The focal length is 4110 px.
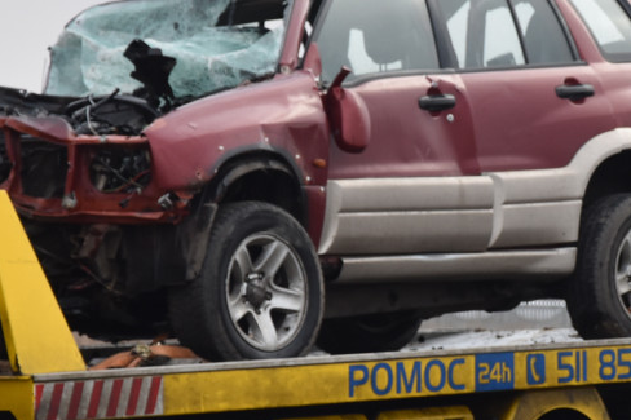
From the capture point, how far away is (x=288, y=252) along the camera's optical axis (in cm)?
1676

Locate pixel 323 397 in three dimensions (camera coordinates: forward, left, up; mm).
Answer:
(16457, -34, -751)

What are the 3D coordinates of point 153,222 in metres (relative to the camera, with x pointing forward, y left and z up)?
(16.00, 0.63, -0.05)

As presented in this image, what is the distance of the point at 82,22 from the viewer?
62.2ft

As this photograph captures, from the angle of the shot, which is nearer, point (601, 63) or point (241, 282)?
point (241, 282)

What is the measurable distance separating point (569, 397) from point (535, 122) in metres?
1.29

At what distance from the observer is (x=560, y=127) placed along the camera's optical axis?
19321 millimetres

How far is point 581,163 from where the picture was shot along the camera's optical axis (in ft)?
63.7

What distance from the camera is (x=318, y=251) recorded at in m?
17.6

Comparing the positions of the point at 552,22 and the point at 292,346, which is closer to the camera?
the point at 292,346

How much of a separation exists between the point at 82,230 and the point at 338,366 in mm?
1196

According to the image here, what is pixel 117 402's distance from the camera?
49.0ft

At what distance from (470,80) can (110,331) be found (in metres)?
2.31

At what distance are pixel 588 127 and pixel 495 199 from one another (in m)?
0.98

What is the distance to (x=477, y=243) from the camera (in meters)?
18.7

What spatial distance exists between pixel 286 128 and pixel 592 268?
3.00m

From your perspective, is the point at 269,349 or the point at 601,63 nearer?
the point at 269,349

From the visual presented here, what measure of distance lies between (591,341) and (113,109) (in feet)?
10.7

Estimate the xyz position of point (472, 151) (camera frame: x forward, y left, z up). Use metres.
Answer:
(18.64, -0.71, 0.26)

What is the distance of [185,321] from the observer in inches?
639

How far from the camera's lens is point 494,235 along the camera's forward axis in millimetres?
18798
